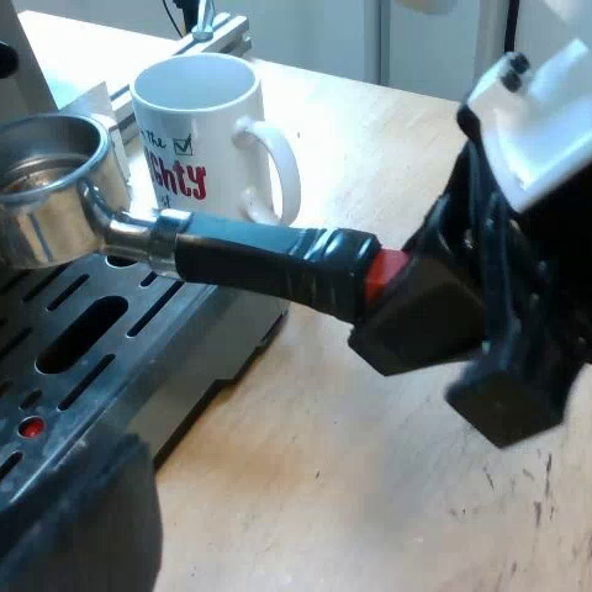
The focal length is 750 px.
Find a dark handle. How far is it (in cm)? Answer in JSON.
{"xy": [316, 268], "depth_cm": 25.1}
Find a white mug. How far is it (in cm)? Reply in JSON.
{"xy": [209, 141], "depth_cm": 46.0}
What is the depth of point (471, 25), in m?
1.289
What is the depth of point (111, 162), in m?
0.276
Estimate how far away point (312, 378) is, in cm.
41.8
